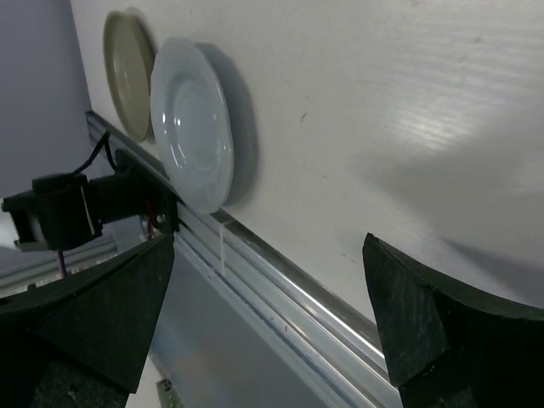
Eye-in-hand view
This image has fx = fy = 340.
<question>Estimate the true distance between point (227,45) and point (528,300). Answer in centimeters. Answer in JSON.</question>
<answer>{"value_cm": 23.5}</answer>
<question>Less than 50 centimeters between the lens and point (227,45)? Answer in JSON.</question>
<answer>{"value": true}</answer>
<question>Point (324,310) from point (245,206), distance in centimeters? Answer in JSON.</question>
<answer>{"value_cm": 10.7}</answer>
<question>Point (522,174) nearer to the lens than point (324,310)? Answer in JSON.</question>
<answer>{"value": true}</answer>
<question>Who's closer to the camera, point (528,300) or point (388,114)? Answer in JSON.</question>
<answer>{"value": "point (528,300)"}</answer>
<question>Would you say point (245,206) lies more than 70 centimeters from where the camera is? Answer in JSON.</question>
<answer>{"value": false}</answer>
